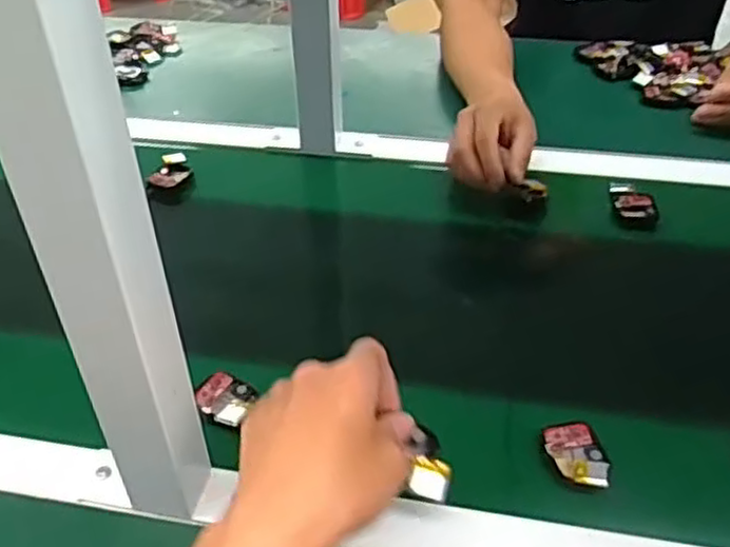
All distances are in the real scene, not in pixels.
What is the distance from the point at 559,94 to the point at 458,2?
0.181 metres

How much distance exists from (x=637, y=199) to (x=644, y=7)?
471 millimetres

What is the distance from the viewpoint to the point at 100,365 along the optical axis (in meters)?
0.377

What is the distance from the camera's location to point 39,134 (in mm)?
289

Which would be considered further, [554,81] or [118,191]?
[554,81]

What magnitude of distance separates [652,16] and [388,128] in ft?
1.489

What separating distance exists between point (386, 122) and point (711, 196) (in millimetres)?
364

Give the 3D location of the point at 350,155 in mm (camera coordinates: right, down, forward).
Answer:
(-16, -127, 796)

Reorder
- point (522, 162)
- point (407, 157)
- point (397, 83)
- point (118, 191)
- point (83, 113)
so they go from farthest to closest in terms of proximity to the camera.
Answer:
1. point (397, 83)
2. point (407, 157)
3. point (522, 162)
4. point (118, 191)
5. point (83, 113)

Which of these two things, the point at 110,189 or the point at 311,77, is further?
the point at 311,77

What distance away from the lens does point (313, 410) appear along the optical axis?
35.7 centimetres

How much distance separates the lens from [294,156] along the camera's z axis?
0.801 metres

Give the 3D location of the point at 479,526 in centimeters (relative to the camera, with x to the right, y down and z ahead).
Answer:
(7.0, 15.5, 46.0)

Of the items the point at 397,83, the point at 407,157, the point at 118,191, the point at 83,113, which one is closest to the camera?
the point at 83,113

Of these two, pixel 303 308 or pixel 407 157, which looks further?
pixel 303 308

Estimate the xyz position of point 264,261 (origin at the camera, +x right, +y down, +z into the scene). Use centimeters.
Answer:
(-12.5, -1.4, 91.0)

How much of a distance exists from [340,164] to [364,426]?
481 millimetres

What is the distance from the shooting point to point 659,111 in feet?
2.829

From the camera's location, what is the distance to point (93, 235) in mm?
318

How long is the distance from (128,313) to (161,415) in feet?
0.253

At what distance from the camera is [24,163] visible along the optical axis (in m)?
0.300

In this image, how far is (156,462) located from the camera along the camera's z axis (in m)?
0.420

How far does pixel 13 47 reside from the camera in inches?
10.47
